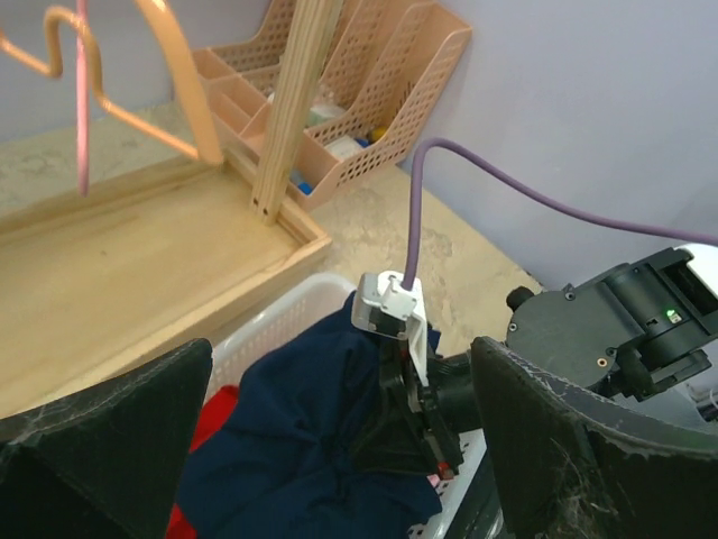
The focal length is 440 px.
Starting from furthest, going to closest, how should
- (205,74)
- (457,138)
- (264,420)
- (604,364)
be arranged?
(457,138) > (205,74) > (264,420) > (604,364)

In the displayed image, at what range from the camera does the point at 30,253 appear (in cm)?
50.5

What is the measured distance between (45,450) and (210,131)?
125mm

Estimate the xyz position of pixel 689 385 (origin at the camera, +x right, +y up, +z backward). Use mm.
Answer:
(563, -194, -747)

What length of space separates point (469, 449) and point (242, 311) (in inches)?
12.30

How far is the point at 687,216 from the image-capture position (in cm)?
66.3

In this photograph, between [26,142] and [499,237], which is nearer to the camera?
[26,142]

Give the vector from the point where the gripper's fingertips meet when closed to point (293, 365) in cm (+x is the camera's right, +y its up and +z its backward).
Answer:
(-5.1, -5.2, -21.5)

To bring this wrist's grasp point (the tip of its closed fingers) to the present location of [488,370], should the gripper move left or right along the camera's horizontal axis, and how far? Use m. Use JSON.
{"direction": "right", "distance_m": 0.044}

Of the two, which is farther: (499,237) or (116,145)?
(499,237)

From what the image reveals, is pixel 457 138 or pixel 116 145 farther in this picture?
pixel 457 138

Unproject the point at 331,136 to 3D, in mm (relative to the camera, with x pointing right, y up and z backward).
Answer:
(-59, 244, -779)

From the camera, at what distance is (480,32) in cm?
71.8

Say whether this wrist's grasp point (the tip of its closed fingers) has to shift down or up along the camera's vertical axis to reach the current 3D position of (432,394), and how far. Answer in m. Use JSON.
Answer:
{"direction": "down", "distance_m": 0.057}

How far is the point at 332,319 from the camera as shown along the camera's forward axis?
0.403m

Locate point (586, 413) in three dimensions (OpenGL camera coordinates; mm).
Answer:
(42, -26, -82)

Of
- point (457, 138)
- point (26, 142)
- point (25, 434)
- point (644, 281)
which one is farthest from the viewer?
point (457, 138)

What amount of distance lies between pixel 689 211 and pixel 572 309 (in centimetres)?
57.1

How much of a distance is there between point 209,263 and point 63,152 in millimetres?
275

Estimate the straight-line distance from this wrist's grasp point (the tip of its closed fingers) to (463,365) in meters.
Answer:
0.191

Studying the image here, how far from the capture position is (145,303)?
1.705ft

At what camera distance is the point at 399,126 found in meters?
0.768

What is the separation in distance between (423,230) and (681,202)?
40.1 cm

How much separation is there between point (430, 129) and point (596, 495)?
0.854 meters

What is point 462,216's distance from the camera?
2.968ft

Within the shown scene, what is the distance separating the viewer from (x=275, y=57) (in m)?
0.870

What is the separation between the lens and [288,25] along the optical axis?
841 mm
